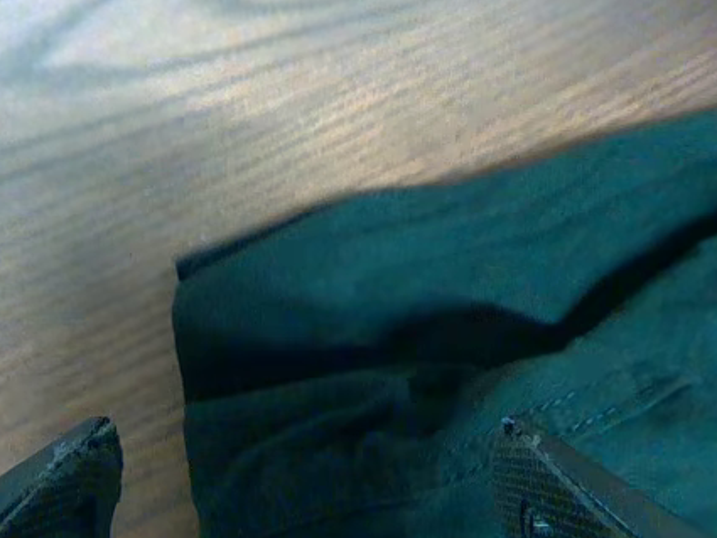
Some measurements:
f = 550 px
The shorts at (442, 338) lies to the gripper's right.
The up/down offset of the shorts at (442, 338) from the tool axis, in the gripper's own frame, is 1.0 in down.
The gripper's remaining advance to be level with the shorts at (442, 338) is 2.8 in.
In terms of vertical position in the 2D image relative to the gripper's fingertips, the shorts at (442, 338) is further up.
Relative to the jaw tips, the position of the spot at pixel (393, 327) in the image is higher.
